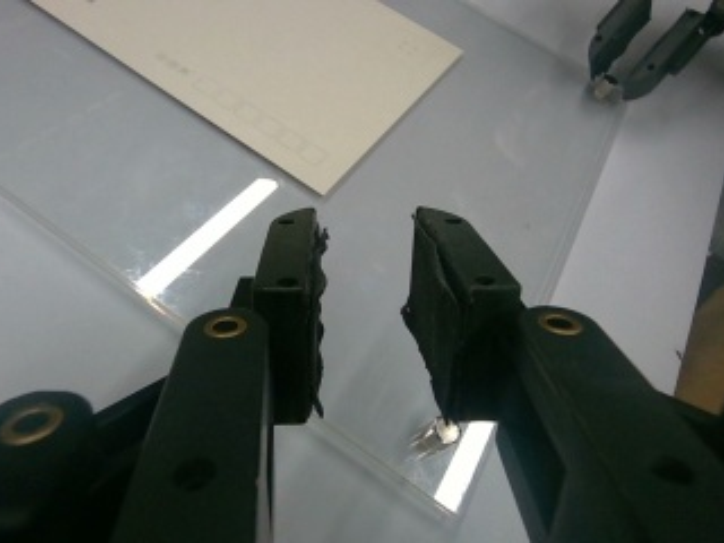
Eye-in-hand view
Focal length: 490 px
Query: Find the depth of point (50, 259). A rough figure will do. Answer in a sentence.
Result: The estimated depth of point (50, 259) from the camera is 14cm.
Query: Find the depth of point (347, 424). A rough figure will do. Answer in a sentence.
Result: The estimated depth of point (347, 424) from the camera is 14cm.
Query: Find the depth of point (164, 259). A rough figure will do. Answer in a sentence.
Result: The estimated depth of point (164, 259) from the camera is 15cm.
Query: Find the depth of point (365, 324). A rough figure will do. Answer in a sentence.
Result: The estimated depth of point (365, 324) from the camera is 16cm.
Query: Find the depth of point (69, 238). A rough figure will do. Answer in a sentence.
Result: The estimated depth of point (69, 238) from the camera is 15cm.
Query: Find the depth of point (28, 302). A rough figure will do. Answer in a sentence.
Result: The estimated depth of point (28, 302) from the camera is 13cm.
